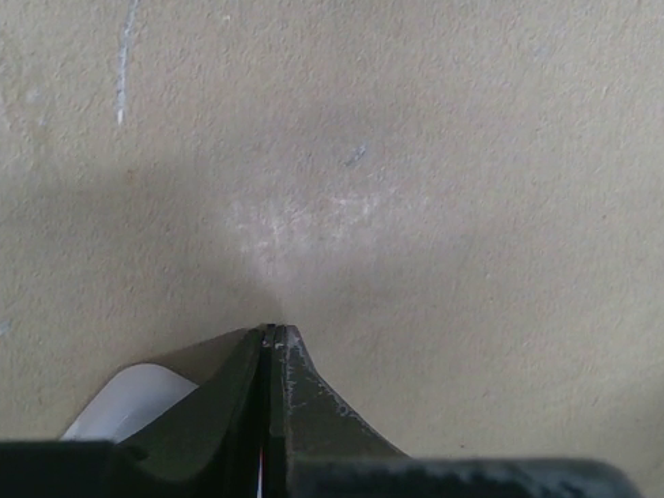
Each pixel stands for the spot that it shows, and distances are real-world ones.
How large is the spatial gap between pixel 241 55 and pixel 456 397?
12.2 centimetres

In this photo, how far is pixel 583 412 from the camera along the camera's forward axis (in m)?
0.210

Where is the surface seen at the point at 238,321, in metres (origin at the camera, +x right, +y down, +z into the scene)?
(-0.024, 0.018, 0.147)

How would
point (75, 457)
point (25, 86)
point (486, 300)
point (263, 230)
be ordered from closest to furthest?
point (75, 457), point (25, 86), point (263, 230), point (486, 300)

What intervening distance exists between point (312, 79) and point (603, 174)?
0.315 ft

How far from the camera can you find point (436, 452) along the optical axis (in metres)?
0.190

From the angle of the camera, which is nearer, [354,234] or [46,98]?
[46,98]

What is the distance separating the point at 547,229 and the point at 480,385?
53mm

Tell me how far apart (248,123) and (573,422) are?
0.159 meters

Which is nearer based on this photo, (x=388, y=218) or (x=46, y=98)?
(x=46, y=98)

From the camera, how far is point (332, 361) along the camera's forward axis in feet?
0.531

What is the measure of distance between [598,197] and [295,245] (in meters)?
0.095

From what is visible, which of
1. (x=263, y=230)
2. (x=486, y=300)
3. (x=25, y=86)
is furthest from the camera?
(x=486, y=300)

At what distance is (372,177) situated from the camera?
146 millimetres

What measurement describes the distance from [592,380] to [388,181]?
0.114m

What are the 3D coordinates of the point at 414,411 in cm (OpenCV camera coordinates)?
(2.5, 4.9, 18.0)

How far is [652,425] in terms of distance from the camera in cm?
22.9

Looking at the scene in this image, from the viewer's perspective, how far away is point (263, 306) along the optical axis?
14.8 centimetres

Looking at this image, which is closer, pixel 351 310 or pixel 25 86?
pixel 25 86

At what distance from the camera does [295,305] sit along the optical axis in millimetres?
151

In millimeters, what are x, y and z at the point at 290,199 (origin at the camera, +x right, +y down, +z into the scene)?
(-10, -12, 140)

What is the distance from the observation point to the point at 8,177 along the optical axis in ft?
0.379

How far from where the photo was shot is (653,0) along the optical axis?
6.28 inches
